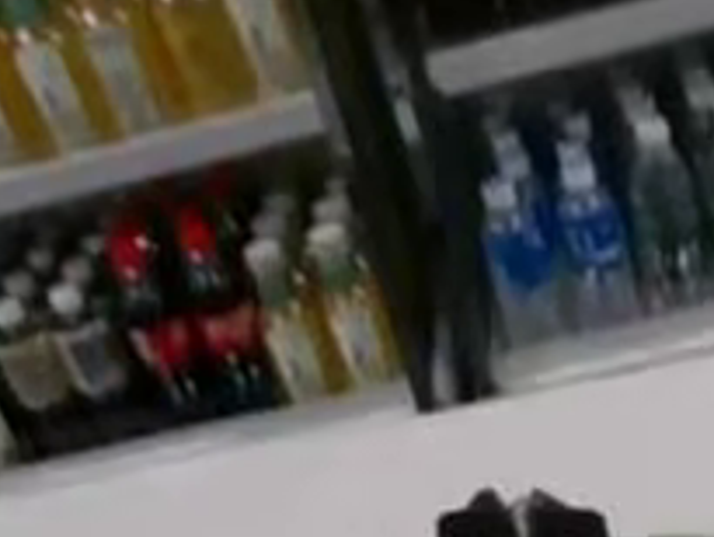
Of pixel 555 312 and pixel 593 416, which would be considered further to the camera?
pixel 555 312

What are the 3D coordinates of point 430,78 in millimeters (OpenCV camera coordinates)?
(71, -179, 1081)

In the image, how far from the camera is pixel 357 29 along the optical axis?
1.014 metres

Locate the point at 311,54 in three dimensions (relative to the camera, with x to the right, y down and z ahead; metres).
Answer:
(-0.038, -0.191, 1.034)

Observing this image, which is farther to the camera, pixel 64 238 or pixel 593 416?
pixel 64 238

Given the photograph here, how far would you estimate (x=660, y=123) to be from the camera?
1.143 m

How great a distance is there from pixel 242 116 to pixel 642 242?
0.424m

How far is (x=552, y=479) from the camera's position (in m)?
0.375

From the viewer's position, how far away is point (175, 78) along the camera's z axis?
116.5cm

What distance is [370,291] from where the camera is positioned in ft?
3.972

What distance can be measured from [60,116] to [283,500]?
0.841 meters

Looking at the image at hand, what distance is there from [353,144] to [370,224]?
0.261ft

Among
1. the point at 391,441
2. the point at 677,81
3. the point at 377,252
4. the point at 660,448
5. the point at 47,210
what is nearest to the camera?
the point at 660,448

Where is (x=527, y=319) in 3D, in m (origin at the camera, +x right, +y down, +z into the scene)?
(0.180, 0.053, 1.184)

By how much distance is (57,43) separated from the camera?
1.148 m

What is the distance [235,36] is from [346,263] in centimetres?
25.6

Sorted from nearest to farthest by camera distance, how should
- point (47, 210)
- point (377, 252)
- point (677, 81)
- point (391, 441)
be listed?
point (391, 441)
point (377, 252)
point (677, 81)
point (47, 210)

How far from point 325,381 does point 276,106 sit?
31.0 cm

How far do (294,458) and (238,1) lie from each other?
2.479 ft

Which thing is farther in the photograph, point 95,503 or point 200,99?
point 200,99

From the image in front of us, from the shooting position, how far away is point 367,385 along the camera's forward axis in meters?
1.246

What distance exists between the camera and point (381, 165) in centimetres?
105.5

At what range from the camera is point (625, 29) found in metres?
1.061
